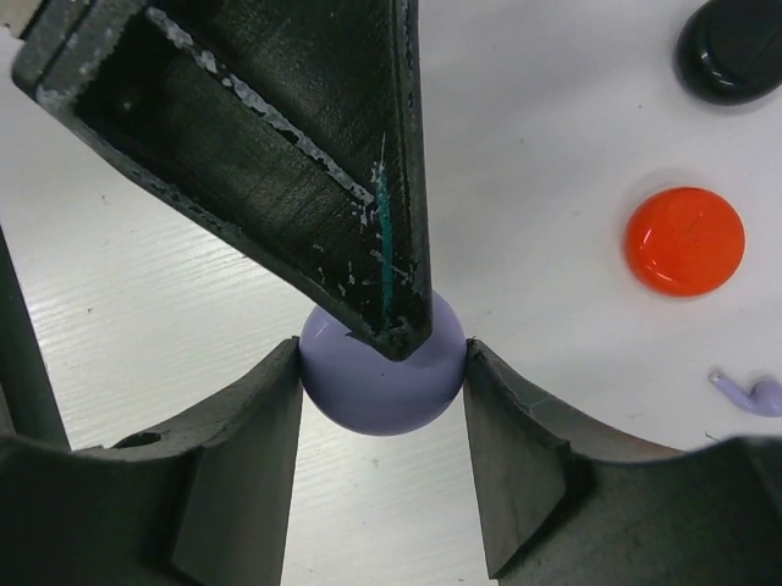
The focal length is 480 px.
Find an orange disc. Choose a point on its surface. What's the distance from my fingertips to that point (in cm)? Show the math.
Where the fingertips would meet: pixel (385, 348), depth ~ 14.9 cm
Orange disc: pixel (684, 239), depth ~ 20.4 cm
Forward = object depth - fingertip depth = 20.4 - 14.9 = 5.5 cm
Right of the fingertips ~ 12.8 cm
Down from the fingertips ~ -4.0 cm
Distance = sqrt(forward**2 + right**2 + down**2) = sqrt(5.5**2 + 12.8**2 + (-4.0)**2) = 14.5 cm
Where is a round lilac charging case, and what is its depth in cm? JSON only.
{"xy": [381, 382], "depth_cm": 13.1}
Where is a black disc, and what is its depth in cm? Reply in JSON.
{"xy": [732, 50], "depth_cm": 20.4}
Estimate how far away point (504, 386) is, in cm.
10.2
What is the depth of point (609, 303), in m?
0.225
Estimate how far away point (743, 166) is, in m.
0.220
